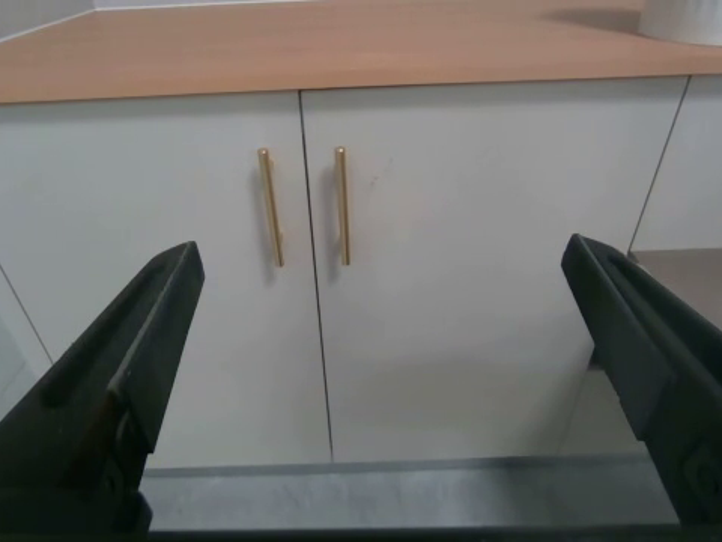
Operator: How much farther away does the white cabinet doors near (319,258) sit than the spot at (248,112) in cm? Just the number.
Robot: 11.2
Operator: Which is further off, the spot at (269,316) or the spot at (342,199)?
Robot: spot at (269,316)
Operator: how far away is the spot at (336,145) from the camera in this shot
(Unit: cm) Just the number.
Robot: 53.0
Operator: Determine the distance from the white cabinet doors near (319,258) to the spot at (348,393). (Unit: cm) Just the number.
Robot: 26.2
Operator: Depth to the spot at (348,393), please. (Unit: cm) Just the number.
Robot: 77.2
